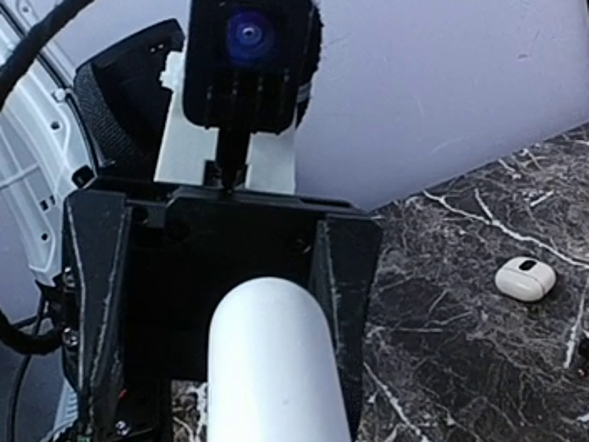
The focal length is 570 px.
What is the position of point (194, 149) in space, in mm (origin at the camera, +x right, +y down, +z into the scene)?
(-36, -26, 203)

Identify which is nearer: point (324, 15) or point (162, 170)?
point (162, 170)

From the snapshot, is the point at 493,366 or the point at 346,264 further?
the point at 493,366

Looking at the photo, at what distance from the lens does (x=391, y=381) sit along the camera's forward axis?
46.0cm

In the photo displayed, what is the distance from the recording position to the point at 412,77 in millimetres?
731

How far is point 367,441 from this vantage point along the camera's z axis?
41.1 cm

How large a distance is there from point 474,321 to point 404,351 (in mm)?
69

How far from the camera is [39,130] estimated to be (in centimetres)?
32.8

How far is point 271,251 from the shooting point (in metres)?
0.19

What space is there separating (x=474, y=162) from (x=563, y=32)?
0.24 metres

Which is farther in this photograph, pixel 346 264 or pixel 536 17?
pixel 536 17

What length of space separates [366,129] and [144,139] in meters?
0.52

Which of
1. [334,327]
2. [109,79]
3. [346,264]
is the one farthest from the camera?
[109,79]

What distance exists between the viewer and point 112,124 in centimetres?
25.5

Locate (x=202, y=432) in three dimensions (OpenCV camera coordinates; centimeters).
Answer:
(-7.9, 18.4, 46.9)

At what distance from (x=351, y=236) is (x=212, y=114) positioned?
0.187ft

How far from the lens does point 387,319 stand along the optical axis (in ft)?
1.75

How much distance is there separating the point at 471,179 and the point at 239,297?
66.0 centimetres

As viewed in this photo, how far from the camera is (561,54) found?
76.7cm

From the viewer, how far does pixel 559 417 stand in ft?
1.20

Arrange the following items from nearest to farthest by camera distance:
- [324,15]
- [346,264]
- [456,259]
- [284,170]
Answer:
1. [346,264]
2. [284,170]
3. [456,259]
4. [324,15]

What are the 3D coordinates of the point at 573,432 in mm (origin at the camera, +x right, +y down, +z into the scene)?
(195, 149, 351)

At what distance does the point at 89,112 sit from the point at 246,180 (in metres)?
0.11
